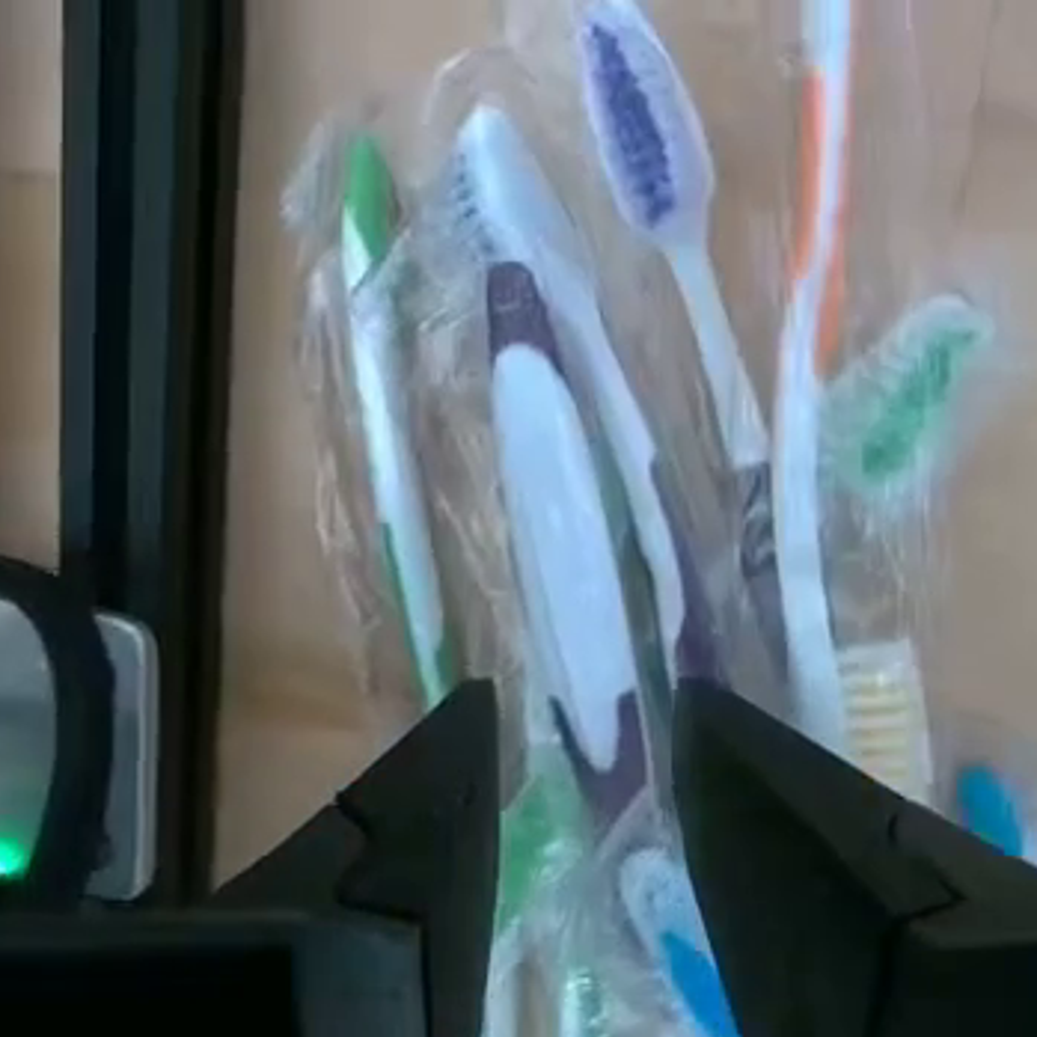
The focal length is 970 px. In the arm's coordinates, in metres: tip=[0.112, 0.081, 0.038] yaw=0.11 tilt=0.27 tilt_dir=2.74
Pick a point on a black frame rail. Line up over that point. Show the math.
Black frame rail: at (155, 54)
Spot straight below the gripper: (614, 621)
Gap right in the picture ≈ -0.072 m
Gap up in the picture ≈ 0.083 m
Picture right, in the arm's axes = (cos(yaw), sin(yaw)) = (cos(0.11), sin(0.11)) = (0.994, 0.110)
Picture up, in the arm's axes = (-sin(yaw), cos(yaw)) = (-0.110, 0.994)
Move = gap right * picture right + gap up * picture up = -0.072 * (0.994, 0.110) + 0.083 * (-0.110, 0.994) = (-0.081, 0.075) m
Goal = tip + move = (0.112, 0.081) + (-0.081, 0.075) = (0.031, 0.156) m
Distance to move = sqrt((-0.081)^2 + 0.075^2) = 0.110 m
Lined up to begin with (within 0.02 m)? 0.110 >= 0.02, so no
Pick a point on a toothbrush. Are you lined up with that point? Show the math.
Toothbrush: at (366, 173)
Spot straight below the gripper: (614, 621)
Gap right in the picture ≈ -0.043 m
Gap up in the picture ≈ 0.067 m
Picture right, in the arm's axes = (cos(yaw), sin(yaw)) = (cos(0.11), sin(0.11)) = (0.994, 0.110)
Picture up, in the arm's axes = (-sin(yaw), cos(yaw)) = (-0.110, 0.994)
Move = gap right * picture right + gap up * picture up = -0.043 * (0.994, 0.110) + 0.067 * (-0.110, 0.994) = (-0.050, 0.062) m
Goal = tip + move = (0.112, 0.081) + (-0.050, 0.062) = (0.062, 0.143) m
Distance to move = sqrt((-0.050)^2 + 0.062^2) = 0.080 m
Lined up (within 0.02 m)? 0.080 >= 0.02, so no
